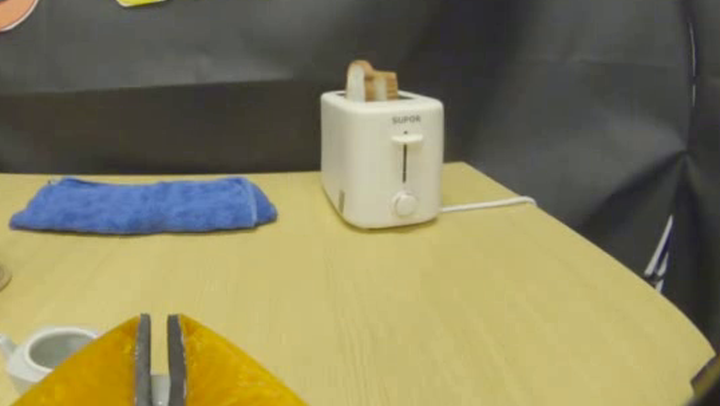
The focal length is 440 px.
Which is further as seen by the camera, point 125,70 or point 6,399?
point 125,70

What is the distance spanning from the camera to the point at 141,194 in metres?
0.583

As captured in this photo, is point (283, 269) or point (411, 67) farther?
point (411, 67)

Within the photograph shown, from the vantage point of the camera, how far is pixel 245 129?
2.554 feet

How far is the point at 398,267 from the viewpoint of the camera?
0.470 m

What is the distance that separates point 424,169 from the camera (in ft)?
1.762

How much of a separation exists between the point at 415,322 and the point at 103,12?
2.710 feet

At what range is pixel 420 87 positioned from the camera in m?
0.764

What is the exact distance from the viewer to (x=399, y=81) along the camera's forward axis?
0.754 m

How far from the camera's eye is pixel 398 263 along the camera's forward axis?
0.479 metres

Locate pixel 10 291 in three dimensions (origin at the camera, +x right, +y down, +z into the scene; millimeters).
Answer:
(-323, 110, 319)

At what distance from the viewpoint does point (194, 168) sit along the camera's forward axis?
810 millimetres

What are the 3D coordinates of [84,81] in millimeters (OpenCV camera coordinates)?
(-534, -283, 722)

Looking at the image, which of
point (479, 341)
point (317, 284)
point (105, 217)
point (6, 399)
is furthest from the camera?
point (105, 217)

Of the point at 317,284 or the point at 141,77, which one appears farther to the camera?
the point at 141,77

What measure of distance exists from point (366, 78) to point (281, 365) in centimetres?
43.9

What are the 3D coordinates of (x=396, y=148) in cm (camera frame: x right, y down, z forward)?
(4.5, -7.1, 51.9)

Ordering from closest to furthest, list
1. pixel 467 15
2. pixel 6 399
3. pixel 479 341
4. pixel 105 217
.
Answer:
pixel 6 399 → pixel 479 341 → pixel 105 217 → pixel 467 15

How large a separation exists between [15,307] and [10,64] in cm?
77.5

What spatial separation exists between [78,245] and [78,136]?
1.534 feet

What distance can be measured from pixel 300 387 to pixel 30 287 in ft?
0.951

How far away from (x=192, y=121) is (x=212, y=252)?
0.405 meters

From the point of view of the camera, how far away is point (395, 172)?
529mm
